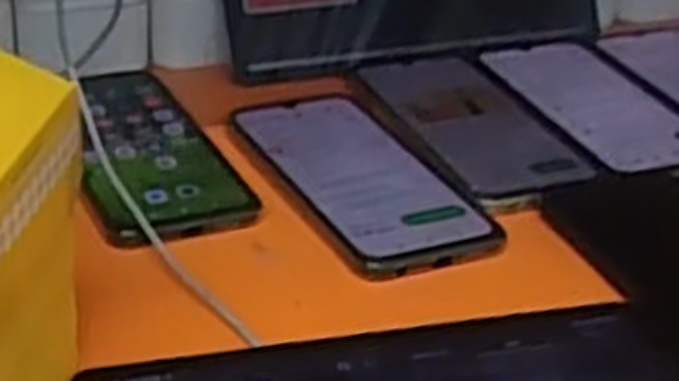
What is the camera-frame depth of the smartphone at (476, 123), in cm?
68.2
